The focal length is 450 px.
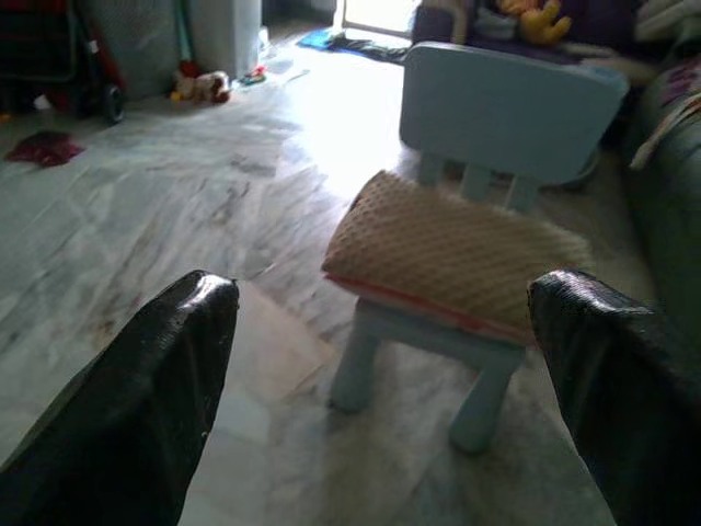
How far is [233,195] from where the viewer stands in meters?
1.47

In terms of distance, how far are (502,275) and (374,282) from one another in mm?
199

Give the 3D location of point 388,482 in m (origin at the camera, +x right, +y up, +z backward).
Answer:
(0.072, -0.434, -0.854)

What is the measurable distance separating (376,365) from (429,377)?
4.98 inches

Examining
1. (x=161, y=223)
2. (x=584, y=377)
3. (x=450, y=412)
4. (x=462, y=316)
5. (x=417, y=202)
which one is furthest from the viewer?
(x=161, y=223)

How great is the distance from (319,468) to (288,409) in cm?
13.8

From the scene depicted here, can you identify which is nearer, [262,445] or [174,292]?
[174,292]

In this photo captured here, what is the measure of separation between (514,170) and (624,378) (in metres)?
0.82

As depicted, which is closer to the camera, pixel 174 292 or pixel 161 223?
pixel 174 292

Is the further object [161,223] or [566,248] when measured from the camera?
[161,223]

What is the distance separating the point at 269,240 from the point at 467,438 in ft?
2.51

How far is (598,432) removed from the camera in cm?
7.6

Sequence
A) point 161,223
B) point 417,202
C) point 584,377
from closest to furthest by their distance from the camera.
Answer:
point 584,377
point 417,202
point 161,223

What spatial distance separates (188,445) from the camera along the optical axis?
76 mm

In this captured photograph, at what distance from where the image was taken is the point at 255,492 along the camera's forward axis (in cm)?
82.3

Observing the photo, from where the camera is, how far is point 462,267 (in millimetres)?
696

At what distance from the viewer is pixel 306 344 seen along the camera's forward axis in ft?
3.50

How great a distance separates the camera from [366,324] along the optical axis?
2.545 feet

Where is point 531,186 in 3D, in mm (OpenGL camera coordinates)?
(341, 132, -840)

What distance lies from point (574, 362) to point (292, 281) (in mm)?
1150

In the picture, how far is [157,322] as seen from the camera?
73 millimetres

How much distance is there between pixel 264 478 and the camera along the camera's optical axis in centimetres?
84.0

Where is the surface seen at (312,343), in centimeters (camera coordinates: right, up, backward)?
(-9.1, -20.8, -107.0)
